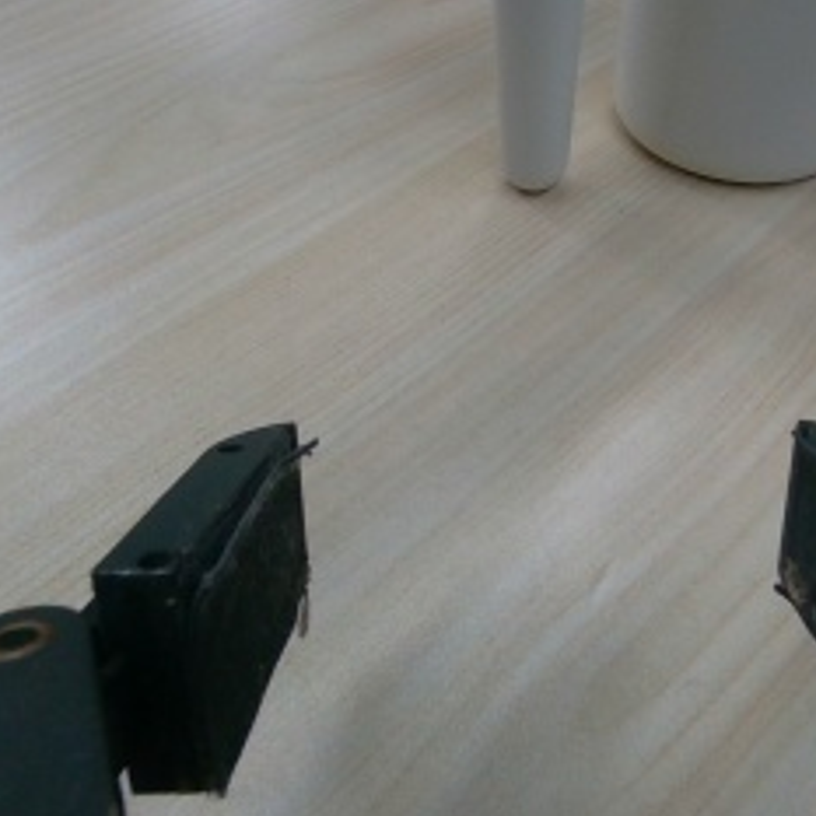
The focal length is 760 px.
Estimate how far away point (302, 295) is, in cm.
17.8
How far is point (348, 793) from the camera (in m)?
0.114
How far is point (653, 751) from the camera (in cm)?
11.7
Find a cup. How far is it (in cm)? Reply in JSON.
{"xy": [768, 85], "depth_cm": 17.9}
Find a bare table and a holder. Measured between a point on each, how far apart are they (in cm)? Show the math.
Bare table: pixel (8, 260), depth: about 18.5 cm
Holder: pixel (537, 92), depth: about 17.4 cm
Difference in the image plane: about 13.4 cm
Depth difference = 18.5 - 17.4 = 1.1 cm
Total distance = sqrt(difference in the image plane^2 + depth difference^2) = sqrt(13.4^2 + 1.1^2) = 13.4 cm
